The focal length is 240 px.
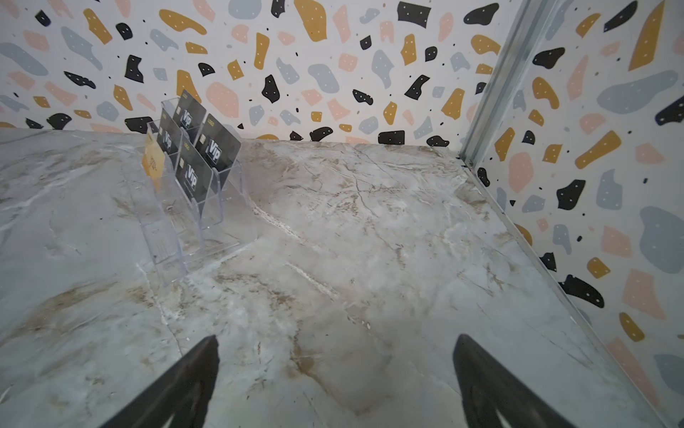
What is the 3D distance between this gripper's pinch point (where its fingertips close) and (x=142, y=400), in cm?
6.0

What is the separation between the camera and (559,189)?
341 mm

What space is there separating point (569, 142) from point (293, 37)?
43.7cm

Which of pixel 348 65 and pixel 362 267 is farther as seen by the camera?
pixel 348 65

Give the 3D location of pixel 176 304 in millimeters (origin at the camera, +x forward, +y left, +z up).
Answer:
(227, 154, -82)

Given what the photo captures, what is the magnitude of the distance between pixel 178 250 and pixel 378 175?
29.9 centimetres

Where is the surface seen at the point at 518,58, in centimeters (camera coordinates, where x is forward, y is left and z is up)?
(39.9, -30.1, 24.0)

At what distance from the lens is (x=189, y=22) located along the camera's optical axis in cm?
37.9

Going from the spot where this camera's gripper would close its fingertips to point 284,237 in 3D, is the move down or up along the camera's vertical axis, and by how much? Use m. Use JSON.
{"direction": "up", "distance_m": 0.022}

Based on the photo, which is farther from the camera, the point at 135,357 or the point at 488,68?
the point at 488,68

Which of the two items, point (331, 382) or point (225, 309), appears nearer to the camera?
point (331, 382)

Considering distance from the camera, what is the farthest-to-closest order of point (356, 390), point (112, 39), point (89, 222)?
1. point (112, 39)
2. point (89, 222)
3. point (356, 390)

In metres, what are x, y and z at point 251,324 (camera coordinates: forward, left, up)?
(0.219, 0.079, -0.096)

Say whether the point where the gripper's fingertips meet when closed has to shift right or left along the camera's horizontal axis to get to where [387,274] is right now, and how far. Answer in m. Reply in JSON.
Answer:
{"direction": "right", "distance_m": 0.056}

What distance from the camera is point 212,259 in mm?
266

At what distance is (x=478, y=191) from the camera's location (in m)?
0.39

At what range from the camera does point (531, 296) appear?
0.850ft

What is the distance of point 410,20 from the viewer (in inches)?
15.28

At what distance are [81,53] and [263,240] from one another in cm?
44.8

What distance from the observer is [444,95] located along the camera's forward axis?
45.7cm

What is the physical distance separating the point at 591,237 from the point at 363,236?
0.932ft

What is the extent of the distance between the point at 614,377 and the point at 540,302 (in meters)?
0.07

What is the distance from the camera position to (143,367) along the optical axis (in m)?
0.19

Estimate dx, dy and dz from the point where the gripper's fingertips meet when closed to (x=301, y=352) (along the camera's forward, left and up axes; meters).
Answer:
(0.111, 0.030, -0.062)

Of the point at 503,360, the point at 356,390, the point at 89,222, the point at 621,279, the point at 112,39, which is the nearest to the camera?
the point at 356,390

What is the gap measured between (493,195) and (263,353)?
0.48 meters

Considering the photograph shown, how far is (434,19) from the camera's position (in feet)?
1.27
